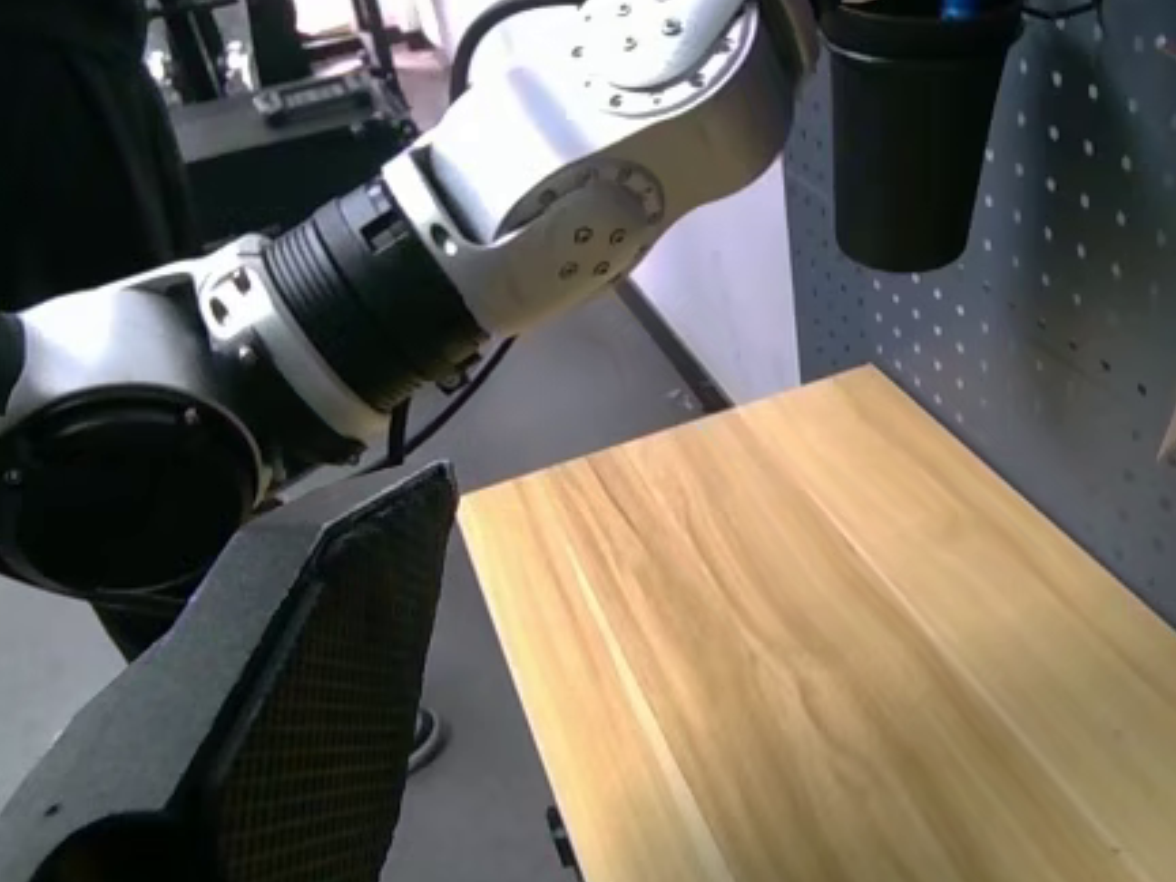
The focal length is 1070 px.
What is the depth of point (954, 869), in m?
0.420
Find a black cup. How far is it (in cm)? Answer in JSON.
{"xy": [918, 58], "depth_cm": 40.5}
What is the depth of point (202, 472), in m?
0.271
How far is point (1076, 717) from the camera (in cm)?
47.2
